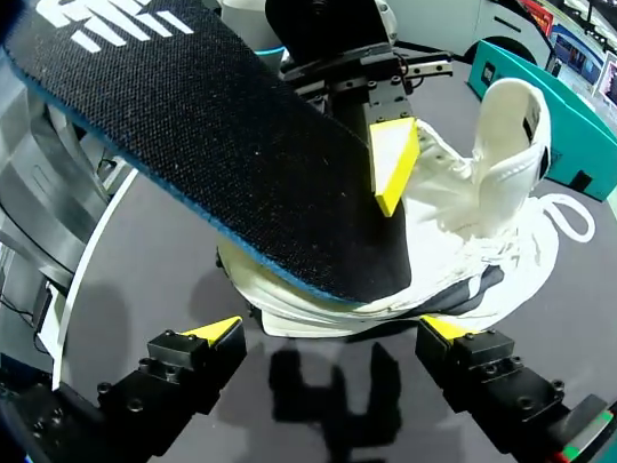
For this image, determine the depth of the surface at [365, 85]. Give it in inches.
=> 5 in
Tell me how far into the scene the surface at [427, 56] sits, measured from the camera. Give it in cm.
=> 11 cm
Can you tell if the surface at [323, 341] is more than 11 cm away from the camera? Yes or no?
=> yes
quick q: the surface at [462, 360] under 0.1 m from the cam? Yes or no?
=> yes
